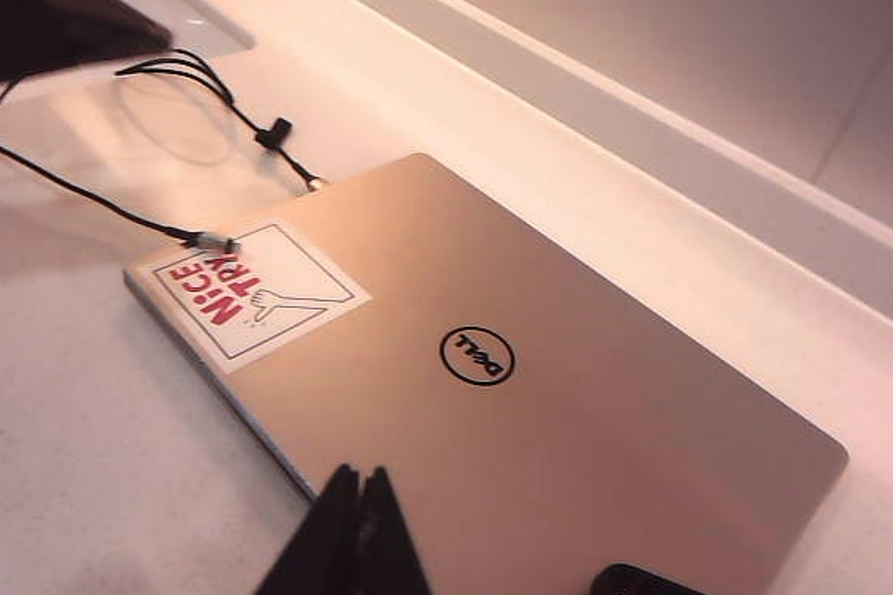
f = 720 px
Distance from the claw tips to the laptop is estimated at 29 cm.
